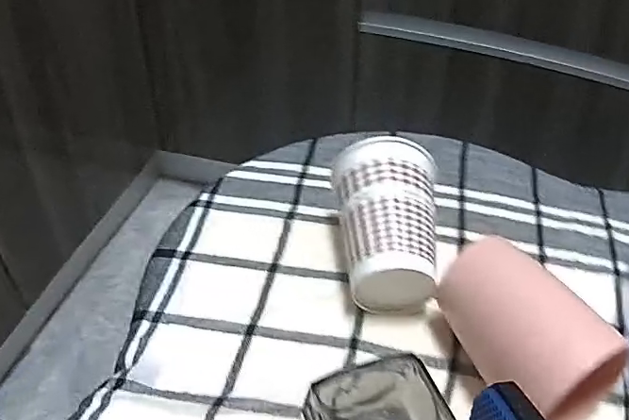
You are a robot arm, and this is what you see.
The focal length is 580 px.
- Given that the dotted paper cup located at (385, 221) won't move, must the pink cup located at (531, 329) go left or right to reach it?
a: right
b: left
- b
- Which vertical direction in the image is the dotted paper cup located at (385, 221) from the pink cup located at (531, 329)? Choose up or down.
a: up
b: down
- a
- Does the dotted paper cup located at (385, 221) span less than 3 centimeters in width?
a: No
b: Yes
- a
